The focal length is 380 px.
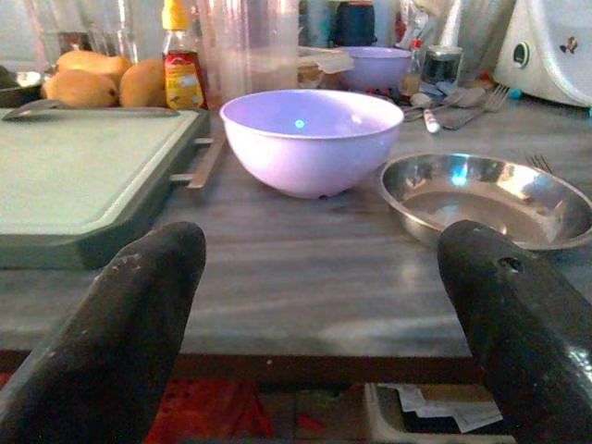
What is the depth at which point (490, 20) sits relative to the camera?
670mm

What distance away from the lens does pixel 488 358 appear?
0.075 m

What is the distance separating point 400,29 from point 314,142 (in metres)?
0.589

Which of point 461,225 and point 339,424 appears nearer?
point 461,225

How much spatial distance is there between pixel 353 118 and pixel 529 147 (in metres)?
0.224

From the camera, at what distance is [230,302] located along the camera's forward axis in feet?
0.656

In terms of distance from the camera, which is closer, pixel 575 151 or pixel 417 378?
pixel 417 378

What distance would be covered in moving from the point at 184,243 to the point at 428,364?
0.149 meters

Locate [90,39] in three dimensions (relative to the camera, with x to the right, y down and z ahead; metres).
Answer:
(-0.329, -0.290, 0.581)

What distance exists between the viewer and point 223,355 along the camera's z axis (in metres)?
0.183

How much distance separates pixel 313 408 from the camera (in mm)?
879

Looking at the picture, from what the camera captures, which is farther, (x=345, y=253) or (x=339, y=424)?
(x=339, y=424)

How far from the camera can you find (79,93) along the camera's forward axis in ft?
1.483

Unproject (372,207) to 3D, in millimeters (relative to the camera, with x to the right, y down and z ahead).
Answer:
(54, -13, 288)

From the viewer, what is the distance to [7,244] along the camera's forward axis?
210mm

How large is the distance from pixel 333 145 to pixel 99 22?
0.543 meters

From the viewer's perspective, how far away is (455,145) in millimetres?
428

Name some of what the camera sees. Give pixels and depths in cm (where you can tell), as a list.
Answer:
- pale green cutting board (74, 180): 28.0 cm
- shallow shiny steel dish (490, 197): 29.4 cm
- orange-capped sauce bottle (182, 57): 46.0 cm
- clear tall plastic container (254, 46)
- grey wood-grain table (305, 288): 21.1 cm
- round lilac plastic bowl (314, 139): 23.7 cm
